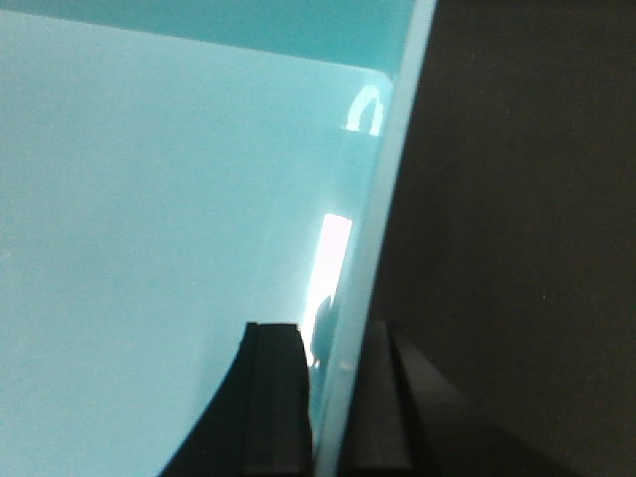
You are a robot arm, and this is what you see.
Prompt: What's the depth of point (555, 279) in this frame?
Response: It's 0.439 m away.

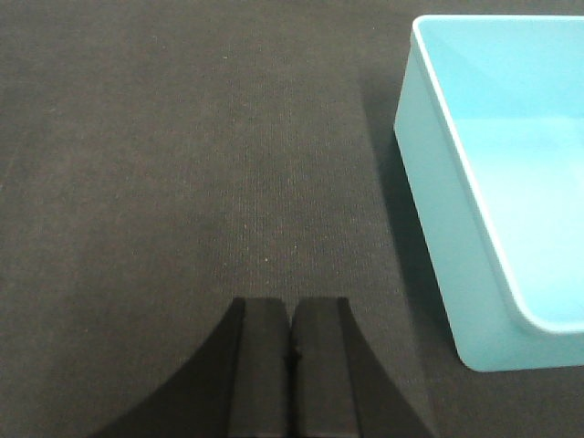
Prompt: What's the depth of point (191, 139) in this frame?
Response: It's 0.386 m away.

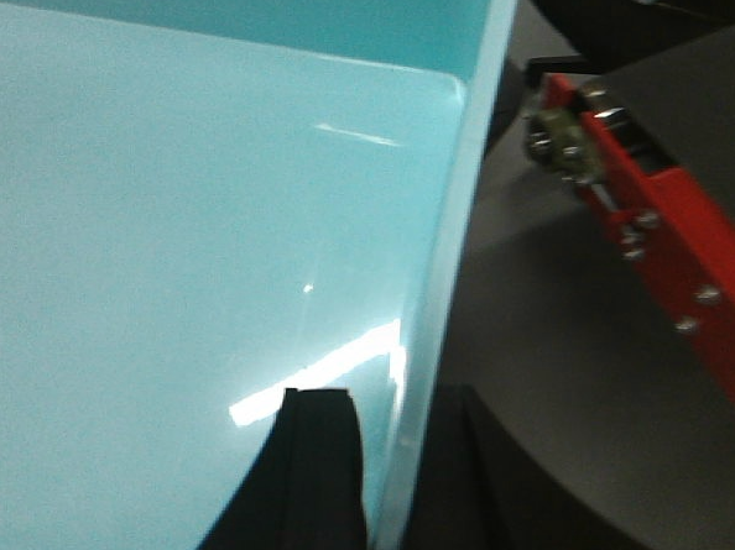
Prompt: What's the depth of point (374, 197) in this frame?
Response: It's 0.216 m away.

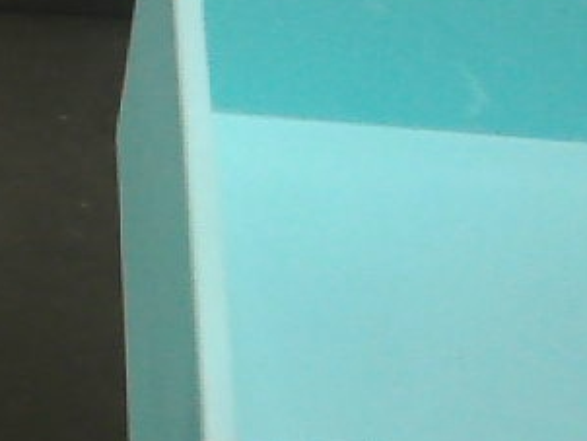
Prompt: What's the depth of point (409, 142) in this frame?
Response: It's 0.272 m away.

